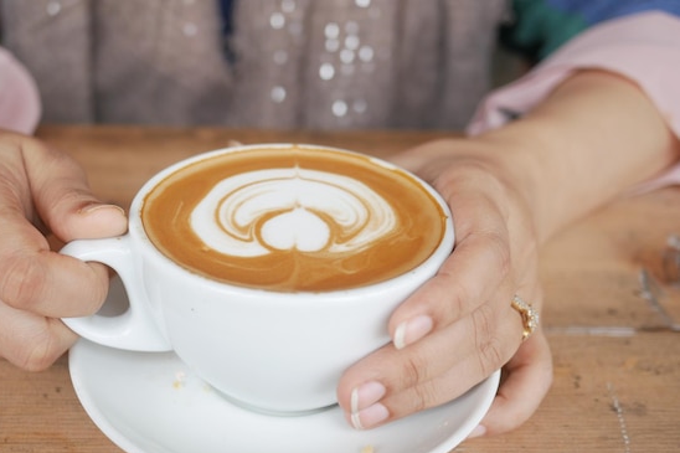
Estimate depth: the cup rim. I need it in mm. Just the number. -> 373
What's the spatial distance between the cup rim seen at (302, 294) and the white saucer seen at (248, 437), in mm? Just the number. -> 65
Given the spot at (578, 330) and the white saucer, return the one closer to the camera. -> white saucer
